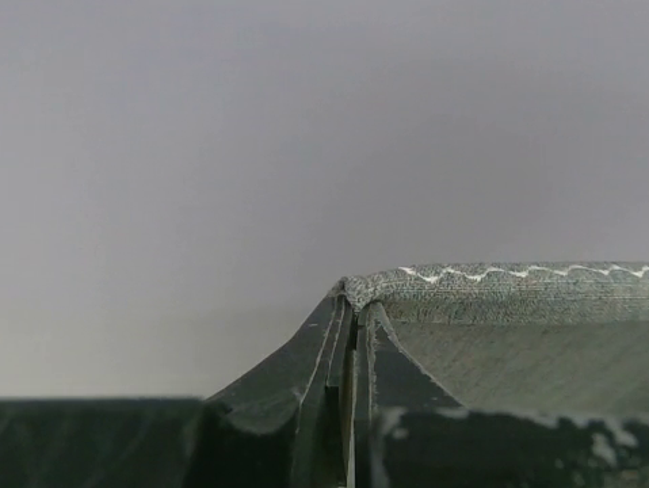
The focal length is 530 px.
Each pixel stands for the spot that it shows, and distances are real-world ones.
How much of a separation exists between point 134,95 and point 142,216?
9.0 centimetres

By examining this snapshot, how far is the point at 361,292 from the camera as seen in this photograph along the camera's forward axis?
0.138 m

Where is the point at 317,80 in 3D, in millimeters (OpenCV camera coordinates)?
(-4, -98, 313)

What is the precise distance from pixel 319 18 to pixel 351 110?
6.7cm

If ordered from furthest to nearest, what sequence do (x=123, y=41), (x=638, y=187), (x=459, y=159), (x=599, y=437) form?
1. (x=638, y=187)
2. (x=459, y=159)
3. (x=123, y=41)
4. (x=599, y=437)

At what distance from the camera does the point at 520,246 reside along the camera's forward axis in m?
0.559

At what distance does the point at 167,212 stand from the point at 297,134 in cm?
10.0

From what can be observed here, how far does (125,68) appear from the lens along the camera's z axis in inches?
10.73

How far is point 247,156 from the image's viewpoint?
0.339 m

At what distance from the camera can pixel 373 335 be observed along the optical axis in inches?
4.17

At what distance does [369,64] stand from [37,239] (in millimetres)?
232

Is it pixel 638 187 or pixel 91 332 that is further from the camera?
pixel 638 187

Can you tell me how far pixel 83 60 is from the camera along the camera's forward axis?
0.264m

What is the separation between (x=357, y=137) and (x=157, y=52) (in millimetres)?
140

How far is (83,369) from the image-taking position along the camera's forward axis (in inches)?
18.21

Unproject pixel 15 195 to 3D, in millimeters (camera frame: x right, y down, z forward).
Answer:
(-175, -27, 308)

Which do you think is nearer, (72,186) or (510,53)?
(72,186)

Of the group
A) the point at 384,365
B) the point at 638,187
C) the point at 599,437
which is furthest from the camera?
the point at 638,187

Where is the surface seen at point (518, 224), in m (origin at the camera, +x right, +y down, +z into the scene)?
(0.200, -0.021, 0.522)

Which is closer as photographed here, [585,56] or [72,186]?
[72,186]

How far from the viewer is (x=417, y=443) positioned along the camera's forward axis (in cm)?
2.9

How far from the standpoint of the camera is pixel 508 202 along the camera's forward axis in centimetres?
48.3

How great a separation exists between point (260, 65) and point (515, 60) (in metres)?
0.182
